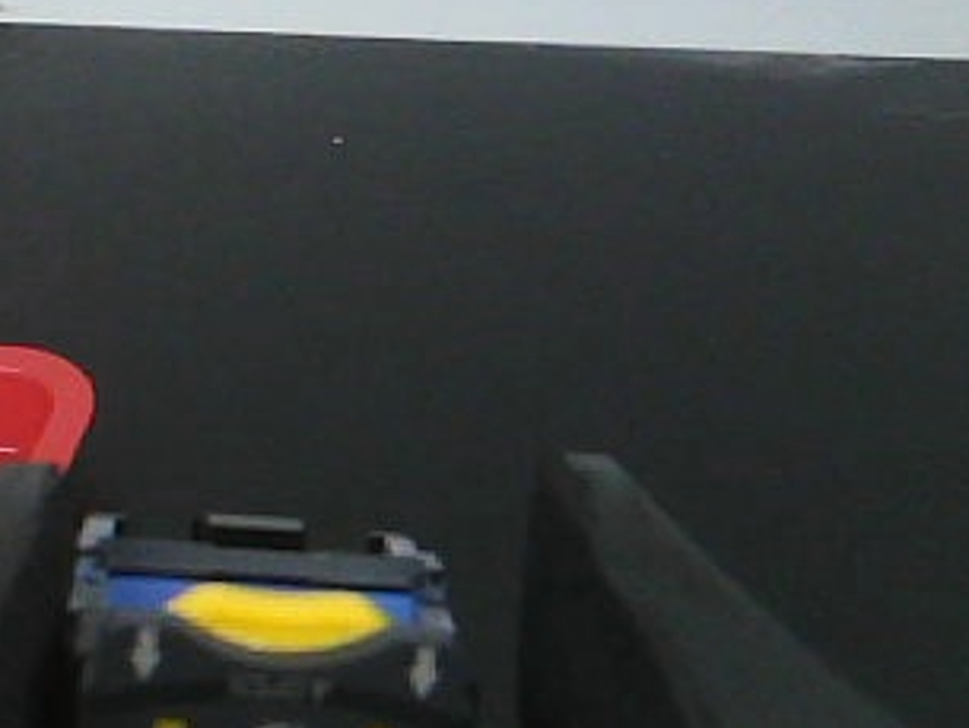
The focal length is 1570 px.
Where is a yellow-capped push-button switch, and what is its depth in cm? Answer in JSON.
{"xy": [258, 618], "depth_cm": 9.6}
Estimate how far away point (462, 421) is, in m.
0.571
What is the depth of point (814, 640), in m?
0.474
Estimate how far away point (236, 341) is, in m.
0.619
